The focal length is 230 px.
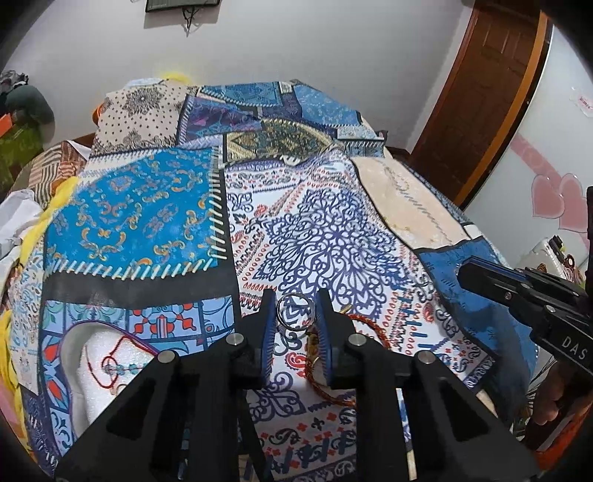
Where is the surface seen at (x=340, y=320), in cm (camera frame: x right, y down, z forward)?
(1.9, 3.5, 9.3)

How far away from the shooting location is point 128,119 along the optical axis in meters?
0.349

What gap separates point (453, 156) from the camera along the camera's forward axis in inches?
56.60

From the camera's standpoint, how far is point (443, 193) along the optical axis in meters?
1.601

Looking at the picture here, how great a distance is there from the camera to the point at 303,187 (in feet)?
0.767

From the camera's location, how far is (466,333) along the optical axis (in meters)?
0.137

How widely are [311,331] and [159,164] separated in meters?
0.303

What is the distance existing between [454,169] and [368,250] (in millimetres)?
1838

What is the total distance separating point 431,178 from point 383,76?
97.5 cm

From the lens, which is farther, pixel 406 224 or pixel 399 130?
pixel 399 130

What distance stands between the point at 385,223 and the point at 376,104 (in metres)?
1.775

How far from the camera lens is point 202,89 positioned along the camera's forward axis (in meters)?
0.498

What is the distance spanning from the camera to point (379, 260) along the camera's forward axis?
17.8 cm

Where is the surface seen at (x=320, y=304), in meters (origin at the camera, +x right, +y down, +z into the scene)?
(0.011, 0.031, 0.106)

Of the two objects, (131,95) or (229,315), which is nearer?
(229,315)

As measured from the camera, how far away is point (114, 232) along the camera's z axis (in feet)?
0.576

